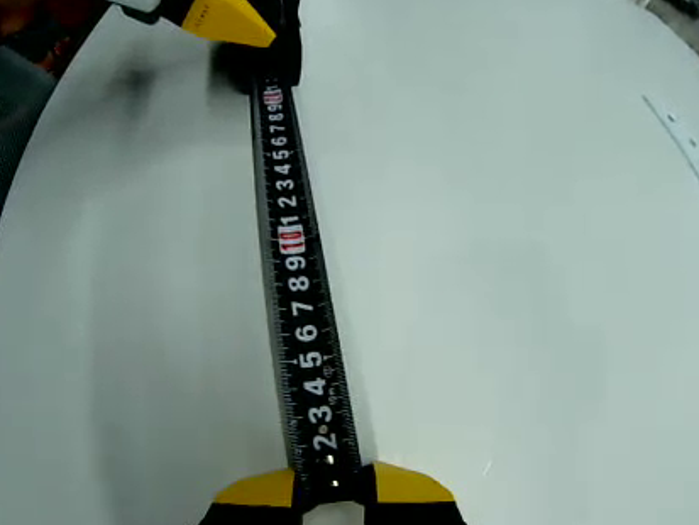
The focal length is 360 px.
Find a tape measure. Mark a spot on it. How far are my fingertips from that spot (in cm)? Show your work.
Where the fingertips would meet: pixel (346, 454), depth: about 12.5 cm
Tape measure: pixel (310, 378), depth: about 11.6 cm
Ahead = object depth - fingertip depth = 11.6 - 12.5 = -0.9 cm
Right of the fingertips: about -1.2 cm
Down from the fingertips: about -3.3 cm
Straight-line distance = sqrt(ahead^2 + right^2 + down^2) = sqrt((-0.9)^2 + (-1.2)^2 + (-3.3)^2) = 3.6 cm
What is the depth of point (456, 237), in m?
0.157
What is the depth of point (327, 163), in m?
0.173
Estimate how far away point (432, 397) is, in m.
0.133
